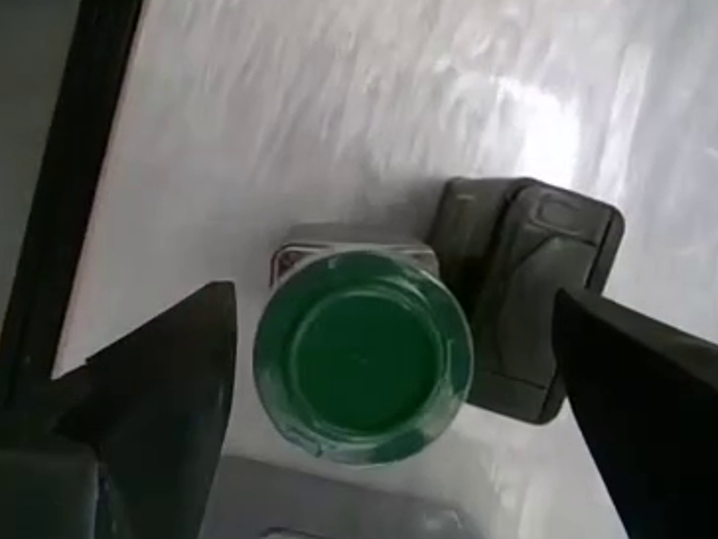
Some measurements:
distance camera the green round-capped spice located at (x=359, y=358)
(Unit: cm) -> About 11.5 centimetres.
Report the horizontal and vertical correction that brings the gripper in line with the green round-capped spice located at (x=359, y=358). (Unit: cm) -> The move is 0.7 centimetres to the left and 1.1 centimetres down.
Is the target, the dark rounded block located at (x=531, y=297), left or right of where the fingers are? -> Hmm, right.
If we only count the gripper's forward direction, how far is the dark rounded block located at (x=531, y=297) from the fingertips? (Unit: cm) -> It's 4.2 centimetres.
